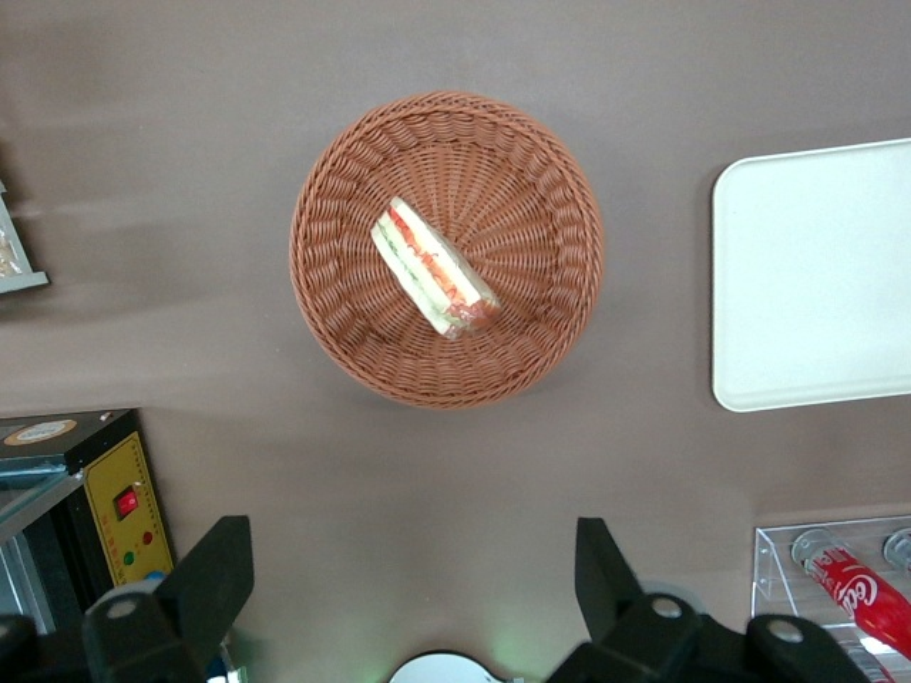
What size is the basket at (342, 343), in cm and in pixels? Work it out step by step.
Real size ≈ 28.9 cm
Edges: (446, 93), (446, 407)
Size in the image = 407 − 93 = 314 px
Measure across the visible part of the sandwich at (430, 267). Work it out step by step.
Real size ≈ 5.6 cm
Edges: (405, 291), (452, 248)
Size in the image = √((452 − 405)² + (291 − 248)²) = 64 px
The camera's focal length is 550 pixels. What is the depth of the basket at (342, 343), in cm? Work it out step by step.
Distance from the camera = focal length × real size ÷ size in the image = 550 × 28.9 ÷ 314 = 50.6 cm
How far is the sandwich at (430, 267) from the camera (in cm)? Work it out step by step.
Distance from the camera = focal length × real size ÷ size in the image = 550 × 5.6 ÷ 64 = 48.1 cm
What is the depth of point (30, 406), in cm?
61.7
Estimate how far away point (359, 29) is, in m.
0.51
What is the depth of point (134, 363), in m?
0.60
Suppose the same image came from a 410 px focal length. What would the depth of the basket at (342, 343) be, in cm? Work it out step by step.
Distance from the camera = focal length × real size ÷ size in the image = 410 × 28.9 ÷ 314 = 37.7 cm
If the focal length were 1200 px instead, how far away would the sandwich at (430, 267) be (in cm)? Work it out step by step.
Distance from the camera = focal length × real size ÷ size in the image = 1200 × 5.6 ÷ 64 = 105.0 cm
